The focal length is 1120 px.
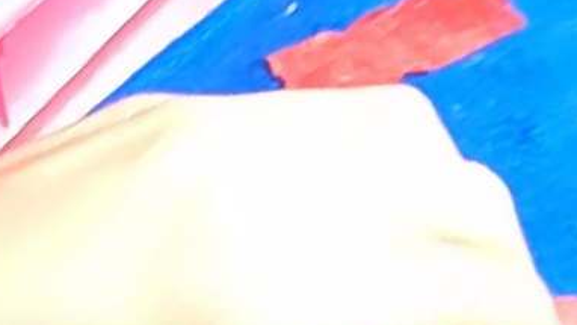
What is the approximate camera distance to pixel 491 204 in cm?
19.8

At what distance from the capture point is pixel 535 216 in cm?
24.4

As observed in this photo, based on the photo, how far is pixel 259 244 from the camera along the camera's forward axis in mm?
160

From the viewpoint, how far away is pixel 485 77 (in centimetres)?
25.8

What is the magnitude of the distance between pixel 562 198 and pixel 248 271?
111mm

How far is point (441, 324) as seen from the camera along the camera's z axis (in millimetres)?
169

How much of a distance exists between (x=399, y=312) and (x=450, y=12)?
0.373 ft

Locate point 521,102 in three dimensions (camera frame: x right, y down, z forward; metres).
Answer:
(0.052, -0.014, 0.256)

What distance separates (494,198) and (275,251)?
54 mm

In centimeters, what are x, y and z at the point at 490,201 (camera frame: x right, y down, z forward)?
(3.5, 0.7, 19.9)

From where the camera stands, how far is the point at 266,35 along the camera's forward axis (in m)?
0.258

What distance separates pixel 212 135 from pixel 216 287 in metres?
0.030

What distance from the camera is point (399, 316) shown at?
16.6 cm

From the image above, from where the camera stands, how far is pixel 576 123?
25.5 cm

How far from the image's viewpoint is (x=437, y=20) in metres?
0.261

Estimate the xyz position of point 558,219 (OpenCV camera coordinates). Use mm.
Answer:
(57, 12, 244)
